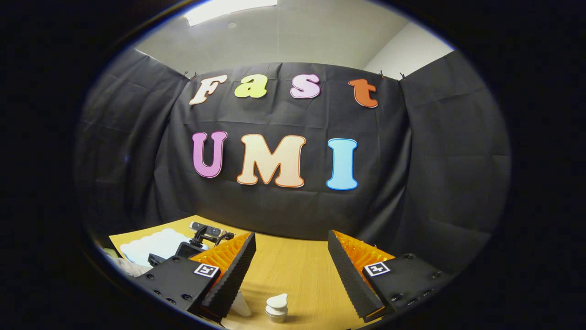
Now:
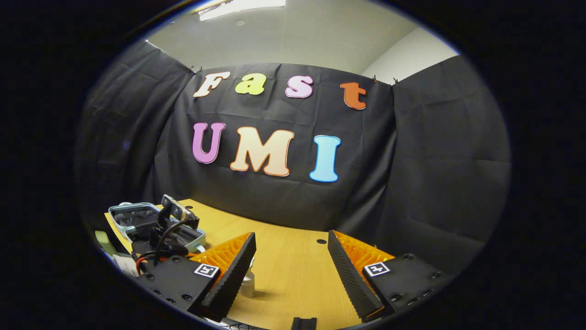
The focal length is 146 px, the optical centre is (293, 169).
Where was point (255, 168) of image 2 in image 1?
[265, 181]
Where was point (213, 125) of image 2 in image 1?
[214, 135]
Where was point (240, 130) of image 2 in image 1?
[244, 138]
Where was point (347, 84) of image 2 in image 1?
[356, 80]
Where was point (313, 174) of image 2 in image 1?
[331, 183]
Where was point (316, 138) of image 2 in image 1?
[330, 142]
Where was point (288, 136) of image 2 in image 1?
[299, 142]
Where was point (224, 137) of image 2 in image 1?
[227, 147]
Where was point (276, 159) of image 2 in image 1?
[288, 169]
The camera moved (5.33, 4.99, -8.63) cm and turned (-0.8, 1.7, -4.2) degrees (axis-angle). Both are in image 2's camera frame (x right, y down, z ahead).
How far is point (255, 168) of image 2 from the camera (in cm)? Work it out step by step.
Same point in image 1: (265, 181)
Lens distortion: small
With the camera's turn undone = (265, 181) rotated by (0.8, -1.7, 4.2) degrees = (260, 177)
Shift in y = 177 - 168 = 9 px, too small to triangulate
Estimated depth ≈ 86.6 cm
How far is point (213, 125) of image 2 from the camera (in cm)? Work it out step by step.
Same point in image 1: (214, 135)
Lens distortion: too large to triangulate
Estimated depth ≈ 87.6 cm
